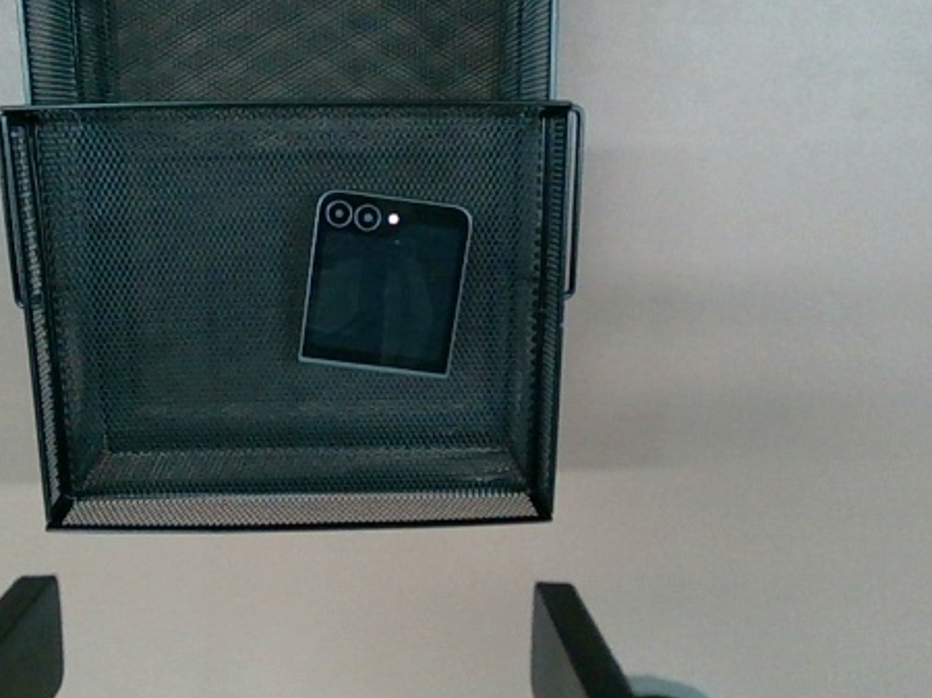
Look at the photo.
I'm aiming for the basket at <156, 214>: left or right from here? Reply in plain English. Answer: My answer: left.
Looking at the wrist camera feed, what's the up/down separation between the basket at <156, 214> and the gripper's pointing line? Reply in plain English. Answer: It's 8.0 centimeters up.
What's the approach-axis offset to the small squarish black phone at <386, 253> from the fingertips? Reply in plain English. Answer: It's 21.6 centimeters.
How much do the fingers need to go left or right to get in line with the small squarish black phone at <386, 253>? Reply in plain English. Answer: It comes to 2.6 centimeters right.
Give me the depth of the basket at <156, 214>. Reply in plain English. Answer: Around 48.2 centimeters.
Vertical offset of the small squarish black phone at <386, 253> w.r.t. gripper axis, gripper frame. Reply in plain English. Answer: 6.1 centimeters up relative to the gripper axis.
